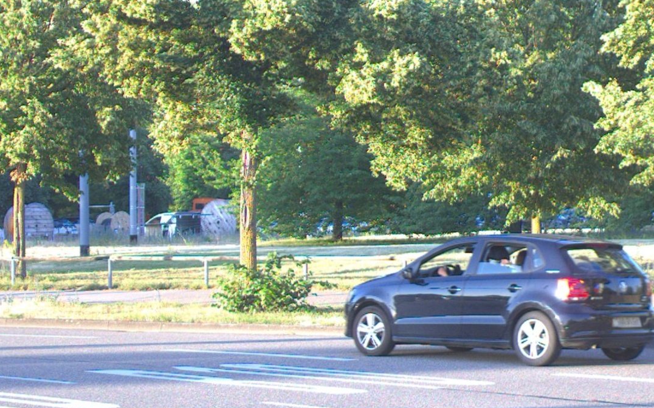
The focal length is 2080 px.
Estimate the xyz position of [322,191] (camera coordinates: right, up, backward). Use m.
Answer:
(-0.18, 0.47, -79.26)

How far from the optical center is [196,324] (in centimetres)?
3120

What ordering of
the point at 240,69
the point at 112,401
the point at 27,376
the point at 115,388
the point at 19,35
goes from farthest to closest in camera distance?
1. the point at 19,35
2. the point at 240,69
3. the point at 27,376
4. the point at 115,388
5. the point at 112,401

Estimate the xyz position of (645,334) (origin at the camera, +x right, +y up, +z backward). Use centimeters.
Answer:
(332, -135, -2160)

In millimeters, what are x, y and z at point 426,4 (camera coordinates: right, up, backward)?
(1533, 3071, -32221)

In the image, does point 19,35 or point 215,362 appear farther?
point 19,35

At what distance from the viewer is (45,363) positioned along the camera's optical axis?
22937mm

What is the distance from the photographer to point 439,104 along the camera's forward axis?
33.8 m

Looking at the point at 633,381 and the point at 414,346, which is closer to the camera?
the point at 633,381

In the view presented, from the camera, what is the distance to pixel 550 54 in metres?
40.5

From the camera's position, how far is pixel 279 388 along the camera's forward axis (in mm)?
19303

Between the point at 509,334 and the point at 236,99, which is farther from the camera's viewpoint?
the point at 236,99

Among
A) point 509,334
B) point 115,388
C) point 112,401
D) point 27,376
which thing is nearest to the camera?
point 112,401

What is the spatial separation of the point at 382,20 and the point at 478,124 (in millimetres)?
2417

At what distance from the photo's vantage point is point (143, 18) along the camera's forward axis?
31.7 metres

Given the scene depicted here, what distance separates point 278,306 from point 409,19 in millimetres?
5072

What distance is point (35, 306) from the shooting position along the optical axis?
36.6 m

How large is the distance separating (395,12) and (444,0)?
6.96m

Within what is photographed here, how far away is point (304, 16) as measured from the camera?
1228 inches

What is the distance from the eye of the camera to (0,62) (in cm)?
4476

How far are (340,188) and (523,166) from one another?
132 ft

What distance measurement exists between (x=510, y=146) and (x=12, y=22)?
11793 millimetres

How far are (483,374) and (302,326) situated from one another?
9.02 meters
